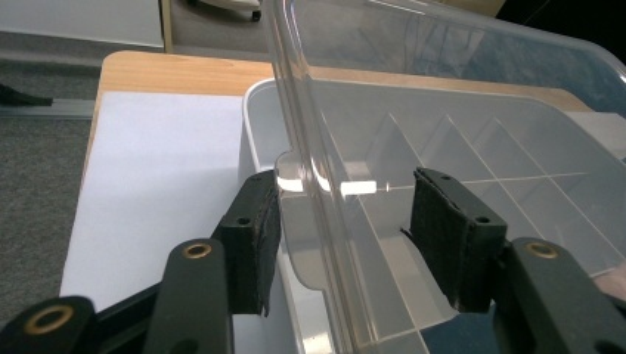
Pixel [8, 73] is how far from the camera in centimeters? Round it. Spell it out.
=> one hundred five centimetres
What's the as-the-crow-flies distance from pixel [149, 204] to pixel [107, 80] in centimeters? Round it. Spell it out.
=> seventeen centimetres
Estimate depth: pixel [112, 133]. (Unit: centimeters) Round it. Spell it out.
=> twenty-four centimetres
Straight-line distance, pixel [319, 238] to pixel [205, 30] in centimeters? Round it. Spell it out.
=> one hundred sixty-eight centimetres
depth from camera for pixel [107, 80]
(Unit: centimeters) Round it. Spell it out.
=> thirty centimetres
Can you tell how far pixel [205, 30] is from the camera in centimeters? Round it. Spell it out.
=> one hundred fifty-two centimetres
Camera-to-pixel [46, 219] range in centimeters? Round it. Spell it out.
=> eighty centimetres
